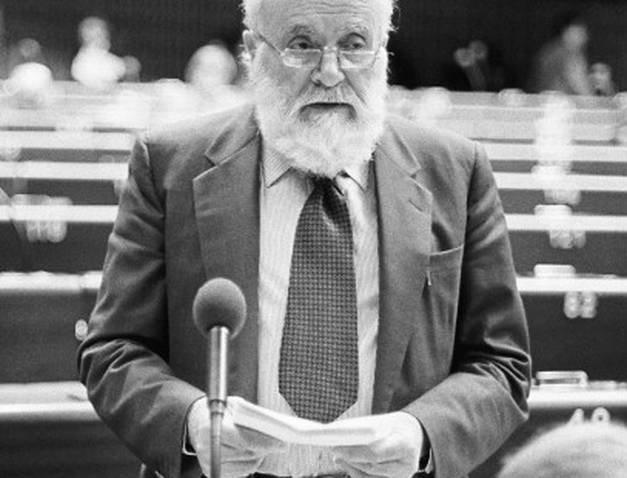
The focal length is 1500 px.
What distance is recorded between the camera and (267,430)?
5.12ft

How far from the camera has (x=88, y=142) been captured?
6.97m

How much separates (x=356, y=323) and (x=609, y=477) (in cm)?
91

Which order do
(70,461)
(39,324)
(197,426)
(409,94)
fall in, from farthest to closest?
(409,94)
(39,324)
(70,461)
(197,426)

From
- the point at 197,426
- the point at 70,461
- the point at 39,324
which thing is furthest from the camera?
the point at 39,324

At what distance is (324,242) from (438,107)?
22.9 ft

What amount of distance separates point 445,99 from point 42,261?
16.3ft

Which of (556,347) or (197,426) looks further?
(556,347)

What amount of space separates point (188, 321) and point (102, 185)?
168 inches

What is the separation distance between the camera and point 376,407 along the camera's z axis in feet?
5.80

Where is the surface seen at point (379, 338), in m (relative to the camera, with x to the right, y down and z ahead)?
(0.08, 0.12, 1.78)

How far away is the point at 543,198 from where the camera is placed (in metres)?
6.50

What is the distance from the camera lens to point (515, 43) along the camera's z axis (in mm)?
14839

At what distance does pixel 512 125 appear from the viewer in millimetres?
9012

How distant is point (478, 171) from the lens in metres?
1.94

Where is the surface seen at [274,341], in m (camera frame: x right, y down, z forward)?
(-0.05, 0.12, 1.79)

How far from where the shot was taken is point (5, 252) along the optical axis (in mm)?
4959

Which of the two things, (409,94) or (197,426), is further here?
(409,94)

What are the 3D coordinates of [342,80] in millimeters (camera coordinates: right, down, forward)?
(35, -189, 1811)

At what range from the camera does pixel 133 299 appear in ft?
6.01

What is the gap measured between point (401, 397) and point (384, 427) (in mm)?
155

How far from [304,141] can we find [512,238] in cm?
379

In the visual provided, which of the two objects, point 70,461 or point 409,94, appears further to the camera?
point 409,94
